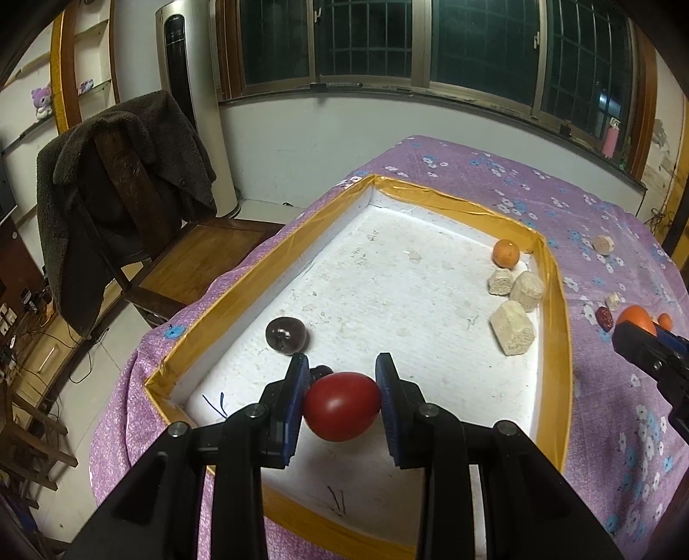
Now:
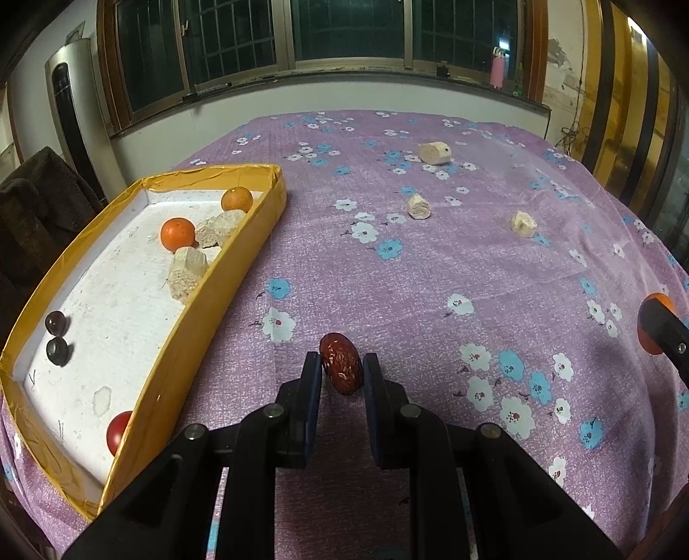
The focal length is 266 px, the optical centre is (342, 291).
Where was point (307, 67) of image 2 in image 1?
[441, 90]
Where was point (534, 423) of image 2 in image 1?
[653, 453]
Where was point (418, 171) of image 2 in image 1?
[596, 260]
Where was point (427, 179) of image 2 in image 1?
[603, 271]
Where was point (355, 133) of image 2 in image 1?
[533, 195]
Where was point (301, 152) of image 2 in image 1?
[504, 203]
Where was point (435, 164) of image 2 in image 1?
[603, 255]
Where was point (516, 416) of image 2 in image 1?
[649, 448]
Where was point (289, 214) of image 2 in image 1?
hidden
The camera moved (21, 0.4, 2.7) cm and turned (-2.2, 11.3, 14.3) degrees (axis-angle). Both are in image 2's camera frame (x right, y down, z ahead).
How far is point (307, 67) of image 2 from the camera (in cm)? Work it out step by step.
Same point in image 1: (441, 90)
Lens distortion: too large to triangulate
Depth by eye ≈ 97.6 cm
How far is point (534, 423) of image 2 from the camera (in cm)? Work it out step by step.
Same point in image 1: (653, 453)
Lens distortion: too large to triangulate
Depth by eye ≈ 10.5 cm
